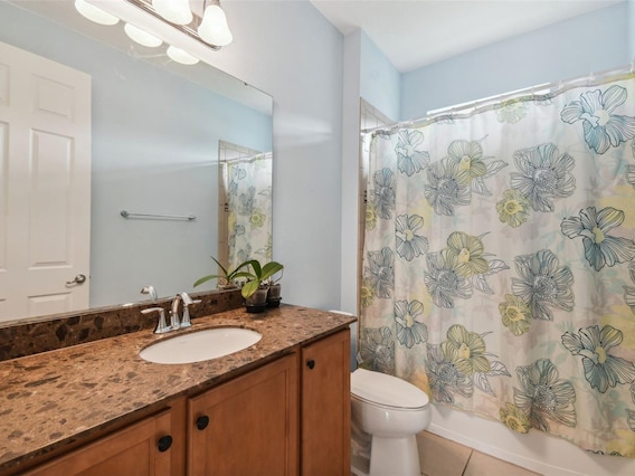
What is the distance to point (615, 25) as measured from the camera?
6.37 ft

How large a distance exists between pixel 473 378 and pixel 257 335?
4.59ft

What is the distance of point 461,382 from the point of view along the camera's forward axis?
1819 millimetres

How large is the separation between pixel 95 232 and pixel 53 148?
0.28 m

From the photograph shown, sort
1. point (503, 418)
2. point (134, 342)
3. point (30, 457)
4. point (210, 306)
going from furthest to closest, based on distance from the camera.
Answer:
point (503, 418), point (210, 306), point (134, 342), point (30, 457)

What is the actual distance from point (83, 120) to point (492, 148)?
193cm

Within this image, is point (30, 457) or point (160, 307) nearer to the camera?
point (30, 457)

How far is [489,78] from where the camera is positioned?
93.0 inches

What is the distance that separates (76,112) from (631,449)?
8.84 feet

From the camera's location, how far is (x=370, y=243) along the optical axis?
210 cm

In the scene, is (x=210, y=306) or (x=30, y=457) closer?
(x=30, y=457)

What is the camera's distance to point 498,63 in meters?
2.33

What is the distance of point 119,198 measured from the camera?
41.5 inches

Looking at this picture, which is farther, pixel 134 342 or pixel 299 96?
pixel 299 96

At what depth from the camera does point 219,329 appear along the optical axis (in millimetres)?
1181

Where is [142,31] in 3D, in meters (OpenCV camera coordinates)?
(-0.66, -0.77, 1.10)

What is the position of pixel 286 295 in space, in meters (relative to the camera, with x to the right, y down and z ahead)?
(-0.18, 0.33, 1.69)

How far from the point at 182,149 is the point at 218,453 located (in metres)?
1.10

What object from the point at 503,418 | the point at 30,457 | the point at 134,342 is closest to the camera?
the point at 30,457

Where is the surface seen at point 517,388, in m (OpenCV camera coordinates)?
(1.08, 0.82, 1.66)

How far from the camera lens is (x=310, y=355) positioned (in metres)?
1.10

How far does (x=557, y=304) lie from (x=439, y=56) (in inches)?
80.3

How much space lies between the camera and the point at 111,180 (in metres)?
1.03
